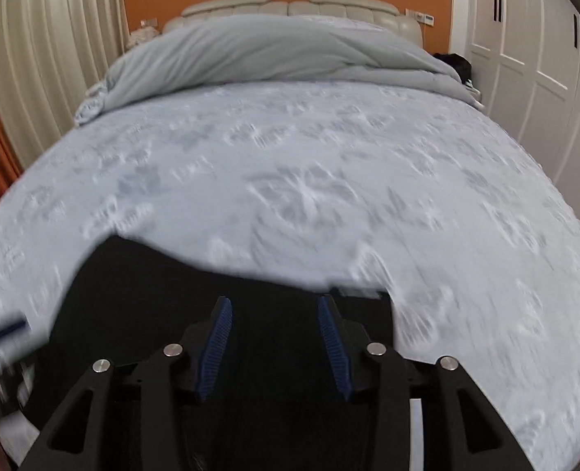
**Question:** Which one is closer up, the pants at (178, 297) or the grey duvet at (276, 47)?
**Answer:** pants

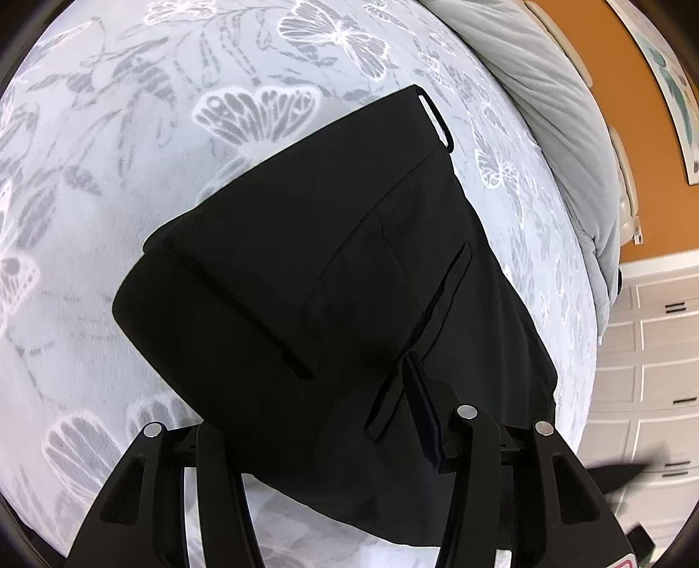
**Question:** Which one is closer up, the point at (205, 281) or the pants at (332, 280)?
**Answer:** point at (205, 281)

